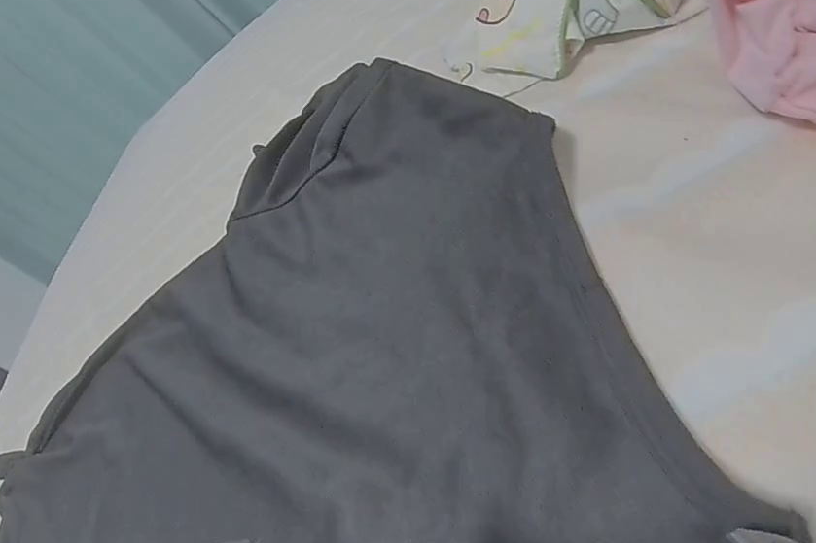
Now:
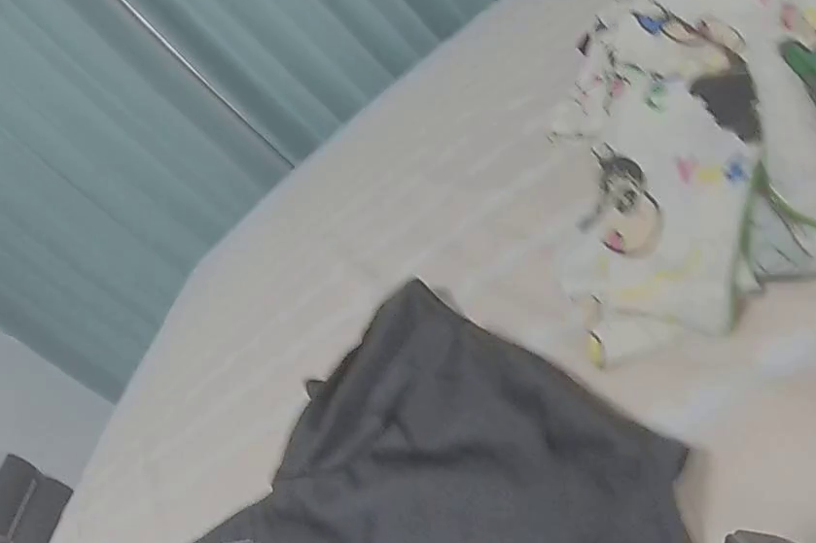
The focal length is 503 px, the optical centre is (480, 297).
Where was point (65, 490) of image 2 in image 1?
[3, 372]
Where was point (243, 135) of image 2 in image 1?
[183, 6]
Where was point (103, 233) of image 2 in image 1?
[39, 111]
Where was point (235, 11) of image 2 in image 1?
out of view
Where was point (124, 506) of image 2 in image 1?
[71, 333]
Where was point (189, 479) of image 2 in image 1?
[132, 286]
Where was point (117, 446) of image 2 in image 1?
[61, 296]
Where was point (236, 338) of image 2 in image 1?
[177, 173]
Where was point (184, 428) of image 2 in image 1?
[127, 253]
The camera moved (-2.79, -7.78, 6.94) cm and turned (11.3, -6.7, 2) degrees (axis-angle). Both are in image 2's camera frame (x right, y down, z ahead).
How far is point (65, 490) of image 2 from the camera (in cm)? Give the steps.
In image 1: (3, 372)
Lens distortion: too large to triangulate
Depth ≈ 172.0 cm
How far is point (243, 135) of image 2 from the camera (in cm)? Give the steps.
In image 1: (183, 6)
Lens distortion: too large to triangulate
Depth ≈ 146.3 cm
